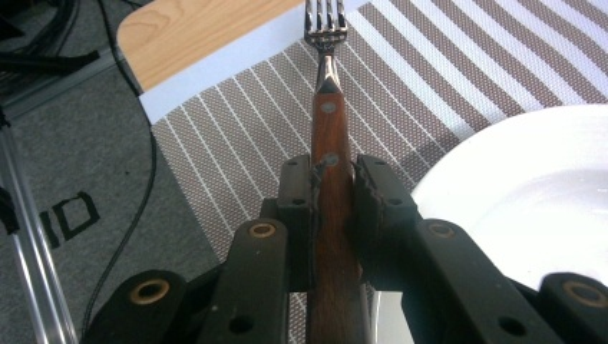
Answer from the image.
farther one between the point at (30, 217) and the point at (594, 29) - the point at (30, 217)
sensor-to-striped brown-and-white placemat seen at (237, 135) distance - 194mm
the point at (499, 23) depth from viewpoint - 206mm
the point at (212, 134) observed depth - 195mm
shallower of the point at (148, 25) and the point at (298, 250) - the point at (298, 250)
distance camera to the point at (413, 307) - 72mm
